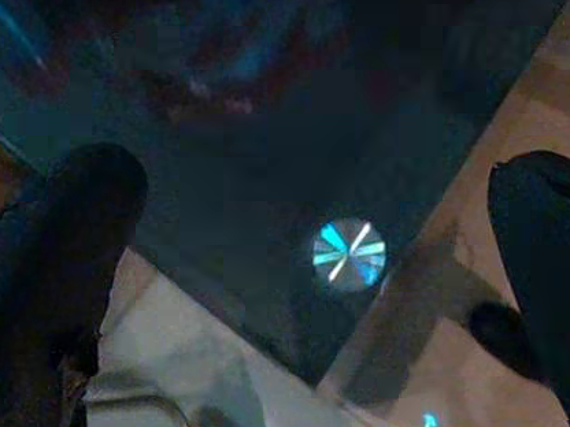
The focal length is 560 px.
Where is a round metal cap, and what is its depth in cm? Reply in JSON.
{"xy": [347, 244], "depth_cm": 22.0}
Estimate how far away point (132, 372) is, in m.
0.767
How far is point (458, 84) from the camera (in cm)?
24.4
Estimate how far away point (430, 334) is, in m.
0.737
